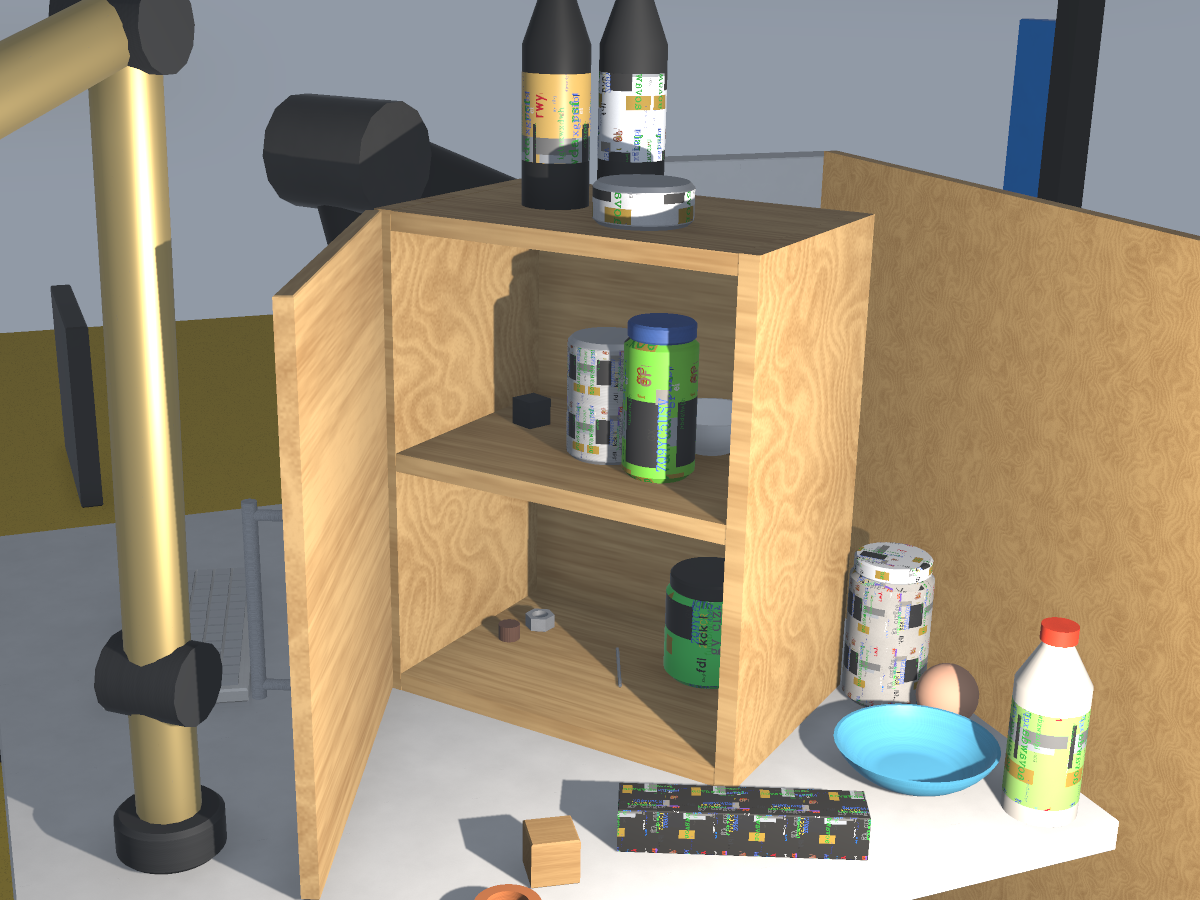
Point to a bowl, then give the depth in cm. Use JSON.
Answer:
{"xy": [916, 748], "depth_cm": 136.1}

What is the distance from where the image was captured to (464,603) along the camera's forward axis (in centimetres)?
153.0

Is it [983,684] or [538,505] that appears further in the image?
[983,684]

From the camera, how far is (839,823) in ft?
3.90

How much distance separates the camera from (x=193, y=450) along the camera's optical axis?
13.480 feet

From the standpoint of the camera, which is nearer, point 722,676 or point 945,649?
point 722,676

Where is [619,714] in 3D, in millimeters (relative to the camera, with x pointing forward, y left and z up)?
(1385, -18, -238)

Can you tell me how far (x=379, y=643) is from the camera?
1.37m

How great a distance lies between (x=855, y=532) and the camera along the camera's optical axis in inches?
83.80

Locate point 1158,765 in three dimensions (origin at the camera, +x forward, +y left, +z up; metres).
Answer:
(1.611, -0.584, -0.330)

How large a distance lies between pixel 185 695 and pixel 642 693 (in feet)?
1.50

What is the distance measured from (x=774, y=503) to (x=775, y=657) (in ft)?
0.49

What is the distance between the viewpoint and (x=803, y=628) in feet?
4.51

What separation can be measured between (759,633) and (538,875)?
27.7 centimetres

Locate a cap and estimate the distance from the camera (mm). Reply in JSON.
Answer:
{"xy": [509, 630], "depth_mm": 1521}

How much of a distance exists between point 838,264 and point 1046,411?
1.748ft

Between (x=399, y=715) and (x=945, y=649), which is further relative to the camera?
(x=945, y=649)

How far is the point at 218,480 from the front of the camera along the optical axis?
3.88 meters

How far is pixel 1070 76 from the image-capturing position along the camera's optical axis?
361.4 centimetres
